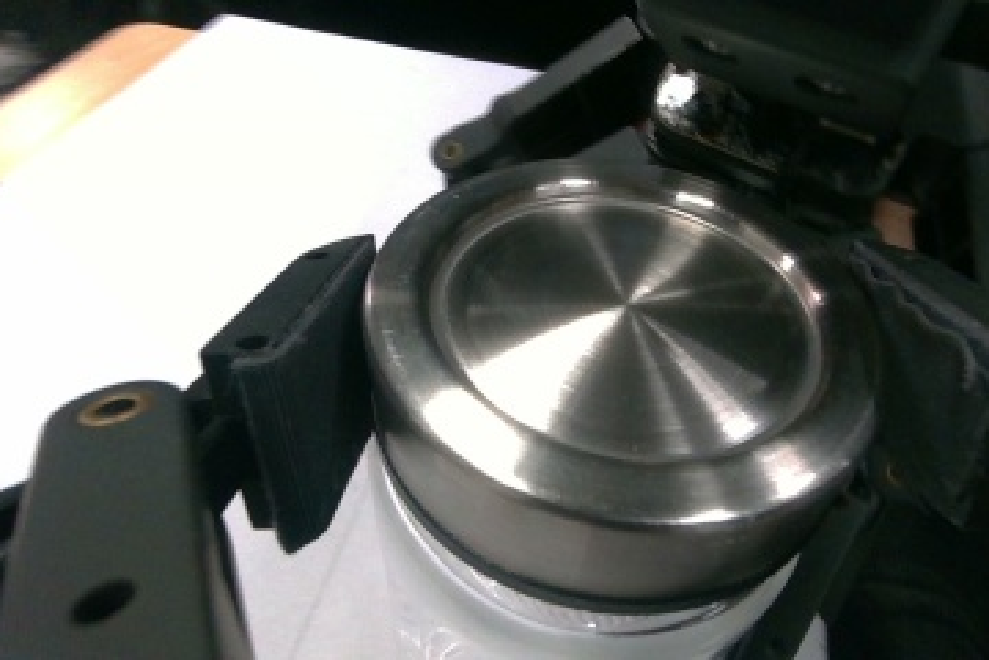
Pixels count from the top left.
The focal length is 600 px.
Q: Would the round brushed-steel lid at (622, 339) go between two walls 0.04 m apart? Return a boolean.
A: false
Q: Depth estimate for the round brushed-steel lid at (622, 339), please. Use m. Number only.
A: 0.08
